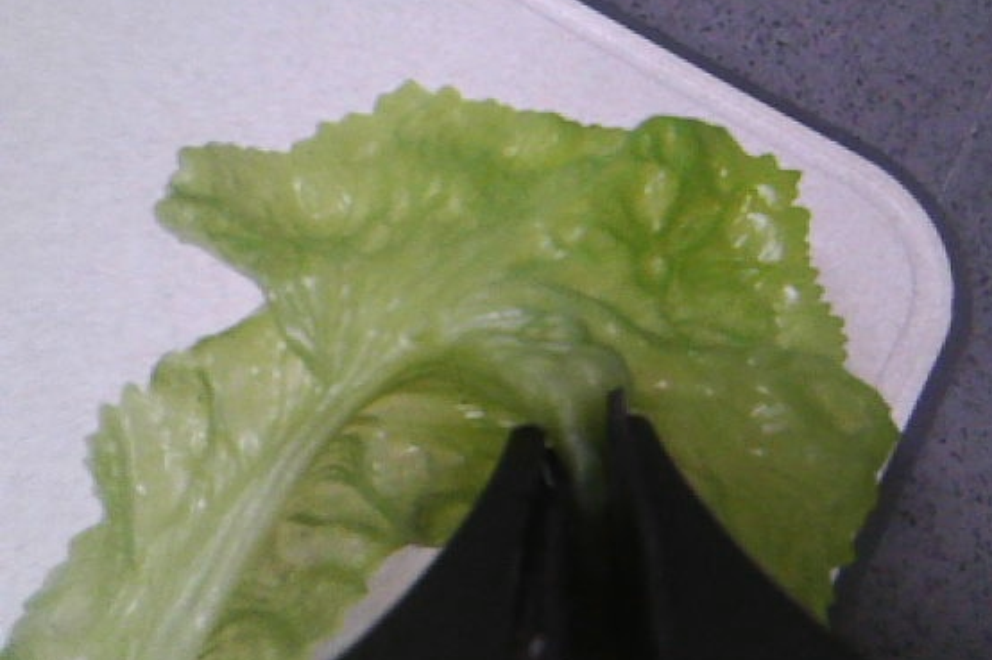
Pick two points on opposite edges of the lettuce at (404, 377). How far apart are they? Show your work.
Actual size ≈ 13.3 cm
Edges: (100, 419), (836, 319)
Size in the image = √((836 − 100)² + (419 − 319)²) = 743 px
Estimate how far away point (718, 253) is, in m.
0.159
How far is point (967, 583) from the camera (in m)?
0.199
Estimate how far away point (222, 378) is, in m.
0.147
